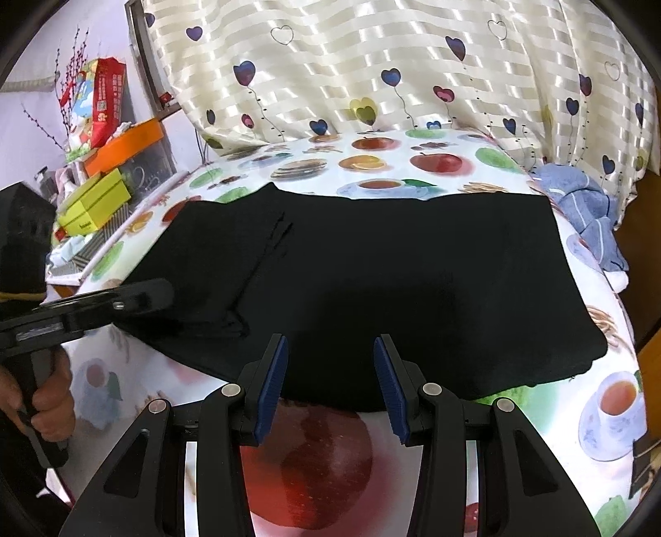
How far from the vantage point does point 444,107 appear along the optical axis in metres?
0.434

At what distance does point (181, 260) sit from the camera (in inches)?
9.59

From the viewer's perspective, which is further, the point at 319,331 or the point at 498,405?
the point at 319,331

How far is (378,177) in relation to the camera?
315mm

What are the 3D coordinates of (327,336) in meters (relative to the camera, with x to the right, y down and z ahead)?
(-0.001, 0.036, 0.153)

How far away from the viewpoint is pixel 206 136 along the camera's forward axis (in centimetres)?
51.6

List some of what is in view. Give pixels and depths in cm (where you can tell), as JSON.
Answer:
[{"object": "red packet", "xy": [101, 103]}, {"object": "black pants", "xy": [372, 289], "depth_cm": 17.0}, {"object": "table", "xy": [612, 417]}, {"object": "blue towel", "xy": [587, 207]}]

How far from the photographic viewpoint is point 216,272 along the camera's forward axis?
0.219 meters

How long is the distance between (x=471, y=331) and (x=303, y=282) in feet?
0.397

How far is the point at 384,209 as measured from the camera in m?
0.232

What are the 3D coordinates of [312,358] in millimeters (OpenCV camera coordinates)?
(-10, 48, 144)

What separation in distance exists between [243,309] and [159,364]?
9.2 centimetres

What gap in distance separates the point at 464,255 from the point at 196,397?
220 millimetres

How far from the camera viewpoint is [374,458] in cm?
10.4

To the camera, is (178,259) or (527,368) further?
(178,259)

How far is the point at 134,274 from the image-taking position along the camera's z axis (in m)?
0.248

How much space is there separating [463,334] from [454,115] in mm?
550
